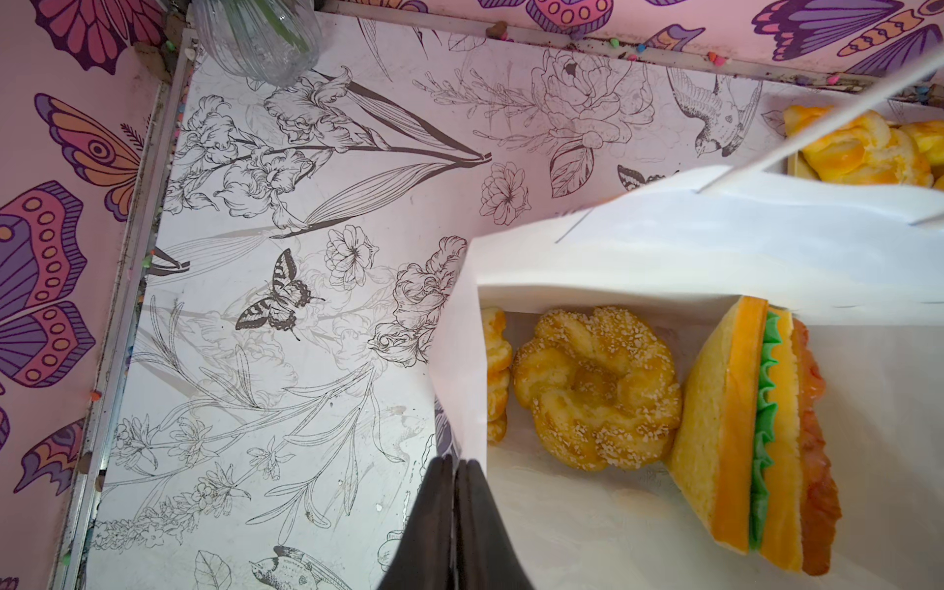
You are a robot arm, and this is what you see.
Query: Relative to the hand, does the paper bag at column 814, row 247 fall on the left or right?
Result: Right
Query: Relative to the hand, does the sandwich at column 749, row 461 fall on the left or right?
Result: Right
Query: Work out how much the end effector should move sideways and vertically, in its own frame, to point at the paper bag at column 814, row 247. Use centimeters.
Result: 14.8 centimeters right and 4.0 centimeters up
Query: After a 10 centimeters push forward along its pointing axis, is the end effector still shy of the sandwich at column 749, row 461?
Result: No
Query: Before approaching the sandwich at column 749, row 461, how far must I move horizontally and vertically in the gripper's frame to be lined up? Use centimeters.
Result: 14.8 centimeters right and 6.3 centimeters down
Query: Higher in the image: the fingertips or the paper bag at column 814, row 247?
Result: The paper bag at column 814, row 247
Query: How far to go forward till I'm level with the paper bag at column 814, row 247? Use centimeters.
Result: 6.8 centimeters
